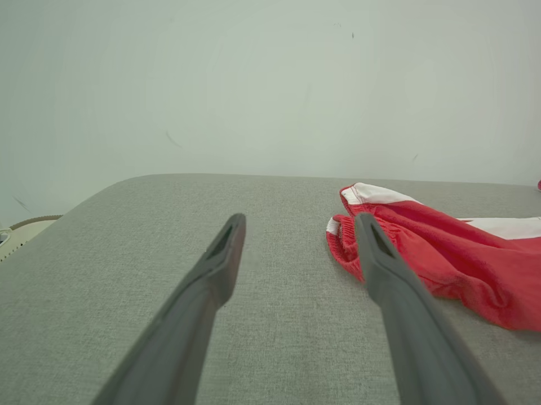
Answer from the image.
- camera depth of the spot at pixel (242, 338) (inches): 8.0
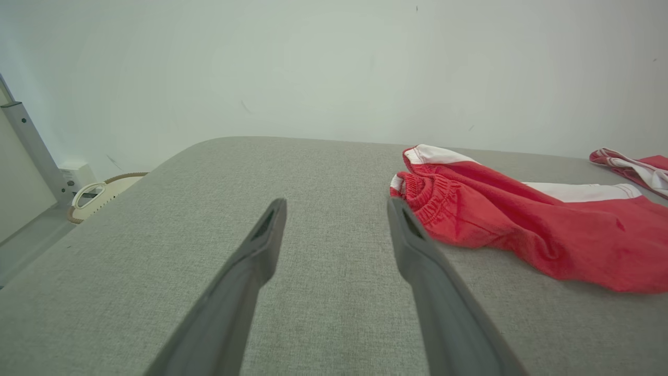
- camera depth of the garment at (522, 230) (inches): 8.0
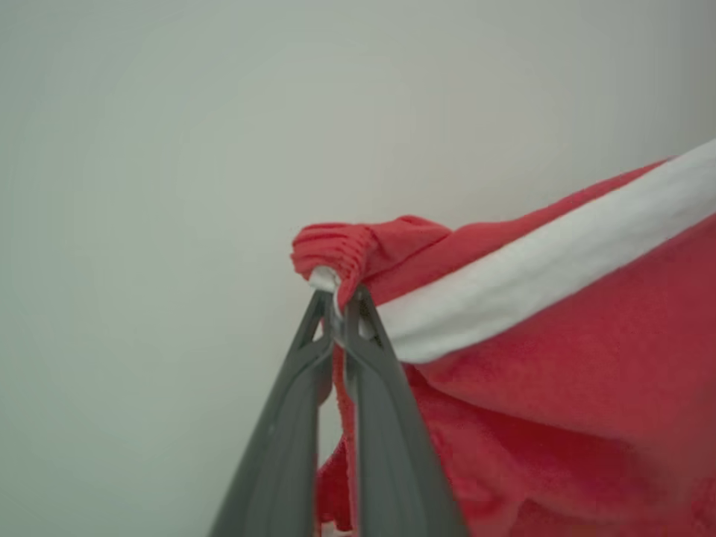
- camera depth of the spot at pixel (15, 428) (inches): 9.7
